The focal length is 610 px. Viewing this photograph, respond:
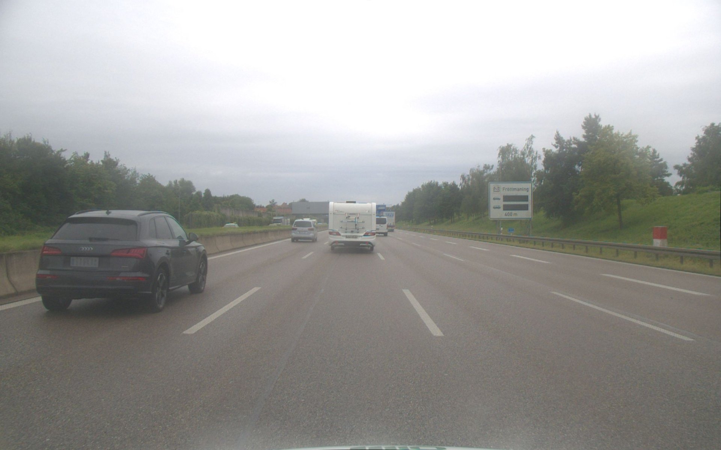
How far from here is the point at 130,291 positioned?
8748 millimetres

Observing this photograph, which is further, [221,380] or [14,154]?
[14,154]

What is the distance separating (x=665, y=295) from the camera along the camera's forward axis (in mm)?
13808

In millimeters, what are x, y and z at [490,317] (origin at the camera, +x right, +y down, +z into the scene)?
(2076, 1536, 10144)

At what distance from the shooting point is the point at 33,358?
22.2ft

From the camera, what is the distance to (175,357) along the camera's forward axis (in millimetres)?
6884

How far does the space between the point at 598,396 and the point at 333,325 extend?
4359mm

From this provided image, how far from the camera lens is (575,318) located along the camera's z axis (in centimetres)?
1014

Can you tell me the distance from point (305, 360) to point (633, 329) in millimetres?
5217

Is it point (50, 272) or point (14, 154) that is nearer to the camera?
point (50, 272)

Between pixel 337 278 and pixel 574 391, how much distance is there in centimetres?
1144

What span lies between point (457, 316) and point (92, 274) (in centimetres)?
553

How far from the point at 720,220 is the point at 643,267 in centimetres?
2335

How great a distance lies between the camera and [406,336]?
8.25 meters

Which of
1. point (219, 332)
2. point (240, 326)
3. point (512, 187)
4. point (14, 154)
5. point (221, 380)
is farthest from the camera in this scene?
point (14, 154)

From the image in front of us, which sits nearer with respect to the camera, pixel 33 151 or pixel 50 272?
pixel 50 272

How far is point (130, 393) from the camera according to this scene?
17.7 feet

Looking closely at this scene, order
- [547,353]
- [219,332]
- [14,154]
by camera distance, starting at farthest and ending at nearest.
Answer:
[14,154] > [219,332] > [547,353]

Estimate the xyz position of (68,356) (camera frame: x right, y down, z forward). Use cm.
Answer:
(-332, 144, 676)

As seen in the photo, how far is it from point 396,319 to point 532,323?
7.07 ft

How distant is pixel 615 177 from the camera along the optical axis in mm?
54287

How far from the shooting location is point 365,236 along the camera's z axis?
29926mm

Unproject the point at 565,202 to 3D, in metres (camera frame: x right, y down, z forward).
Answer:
(23.66, -2.13, 71.94)
